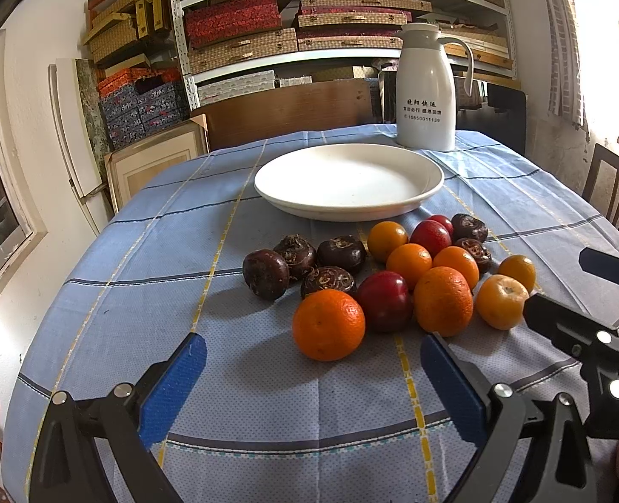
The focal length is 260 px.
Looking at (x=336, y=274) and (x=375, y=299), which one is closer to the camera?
(x=375, y=299)

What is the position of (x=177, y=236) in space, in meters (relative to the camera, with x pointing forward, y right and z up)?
(0.324, -0.180, 0.021)

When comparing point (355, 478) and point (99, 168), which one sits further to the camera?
point (99, 168)

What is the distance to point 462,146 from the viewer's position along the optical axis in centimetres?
52.0

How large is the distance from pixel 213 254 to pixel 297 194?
141 millimetres

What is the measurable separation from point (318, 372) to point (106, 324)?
8.79 inches

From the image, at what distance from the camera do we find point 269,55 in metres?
0.979

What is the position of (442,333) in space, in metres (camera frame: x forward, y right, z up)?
(0.145, 0.085, -0.052)

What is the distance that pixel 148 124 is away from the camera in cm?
114.1

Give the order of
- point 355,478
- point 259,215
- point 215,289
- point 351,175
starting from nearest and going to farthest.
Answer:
point 355,478 < point 215,289 < point 259,215 < point 351,175

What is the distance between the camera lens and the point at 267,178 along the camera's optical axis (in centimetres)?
36.1

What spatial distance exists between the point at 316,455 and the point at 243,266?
0.151 metres

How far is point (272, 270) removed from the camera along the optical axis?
197mm

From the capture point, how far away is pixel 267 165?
382 mm

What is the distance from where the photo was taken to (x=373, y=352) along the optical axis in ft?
0.524

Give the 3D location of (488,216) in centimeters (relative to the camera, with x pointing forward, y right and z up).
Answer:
(27.4, 22.7, 4.7)

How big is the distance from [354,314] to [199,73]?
136.9cm

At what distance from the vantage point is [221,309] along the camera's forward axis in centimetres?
21.0

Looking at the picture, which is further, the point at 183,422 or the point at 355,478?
the point at 183,422

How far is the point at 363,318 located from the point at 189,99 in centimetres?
138.5

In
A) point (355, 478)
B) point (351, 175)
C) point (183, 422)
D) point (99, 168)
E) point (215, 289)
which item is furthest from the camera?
point (99, 168)

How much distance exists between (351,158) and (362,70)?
104.2 centimetres

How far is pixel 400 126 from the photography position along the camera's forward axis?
0.513 m
